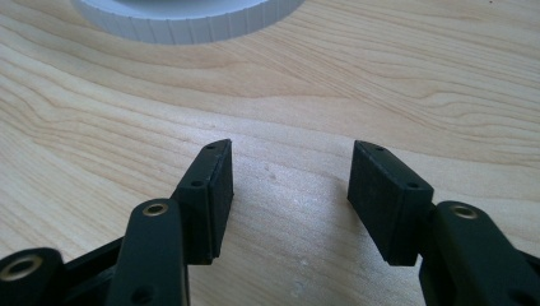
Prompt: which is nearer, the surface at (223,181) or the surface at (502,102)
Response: the surface at (223,181)

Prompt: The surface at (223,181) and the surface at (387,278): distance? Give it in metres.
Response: 0.07 metres

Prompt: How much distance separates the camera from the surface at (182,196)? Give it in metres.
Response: 0.07 metres

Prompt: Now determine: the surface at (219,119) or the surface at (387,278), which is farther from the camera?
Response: the surface at (219,119)

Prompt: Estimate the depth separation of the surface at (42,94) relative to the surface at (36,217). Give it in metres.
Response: 0.03 metres

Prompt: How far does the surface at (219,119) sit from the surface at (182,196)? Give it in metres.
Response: 0.07 metres

